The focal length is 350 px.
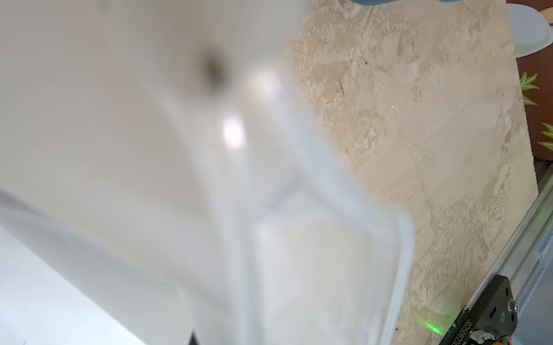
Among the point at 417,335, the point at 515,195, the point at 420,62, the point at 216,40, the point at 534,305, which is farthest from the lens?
the point at 534,305

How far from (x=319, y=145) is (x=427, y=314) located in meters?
0.216

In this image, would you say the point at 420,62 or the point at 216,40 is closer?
the point at 216,40

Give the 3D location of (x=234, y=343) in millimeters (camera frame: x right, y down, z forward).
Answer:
(-27, 96, 221)

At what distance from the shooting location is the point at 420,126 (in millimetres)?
344

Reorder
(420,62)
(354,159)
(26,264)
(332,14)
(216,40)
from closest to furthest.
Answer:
(26,264)
(216,40)
(332,14)
(354,159)
(420,62)

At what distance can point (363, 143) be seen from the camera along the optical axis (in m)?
0.294

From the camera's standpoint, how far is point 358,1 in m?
0.250

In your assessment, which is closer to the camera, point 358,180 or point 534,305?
point 358,180

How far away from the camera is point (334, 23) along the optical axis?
0.261 meters

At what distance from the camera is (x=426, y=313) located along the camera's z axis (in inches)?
14.82

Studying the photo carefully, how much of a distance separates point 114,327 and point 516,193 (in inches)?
19.16

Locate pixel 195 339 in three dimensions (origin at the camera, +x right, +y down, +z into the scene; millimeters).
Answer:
(-21, 39, 89)

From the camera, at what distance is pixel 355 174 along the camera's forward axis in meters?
0.291

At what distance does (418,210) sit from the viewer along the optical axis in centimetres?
35.2

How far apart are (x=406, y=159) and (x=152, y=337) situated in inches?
9.80

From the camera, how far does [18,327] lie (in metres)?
0.149

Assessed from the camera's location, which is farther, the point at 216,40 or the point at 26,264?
the point at 216,40

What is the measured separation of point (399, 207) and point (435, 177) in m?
0.059

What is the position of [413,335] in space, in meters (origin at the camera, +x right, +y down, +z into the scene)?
(0.122, 0.139, 0.364)

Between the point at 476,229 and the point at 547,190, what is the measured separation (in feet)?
0.639

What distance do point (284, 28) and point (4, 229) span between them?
19.3cm

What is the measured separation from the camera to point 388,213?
324mm
